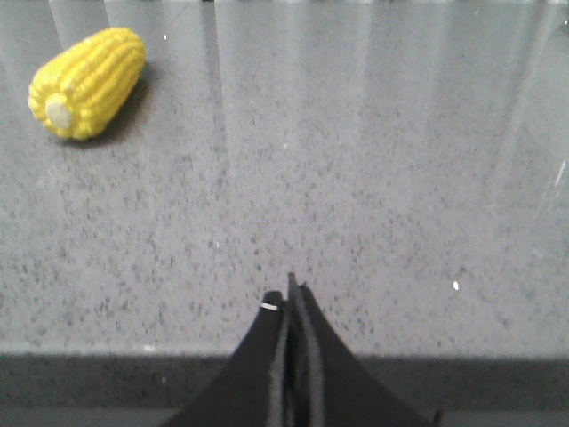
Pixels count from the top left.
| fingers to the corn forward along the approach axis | 7.3 inches |
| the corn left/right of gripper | Left |
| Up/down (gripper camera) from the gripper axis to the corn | Up |
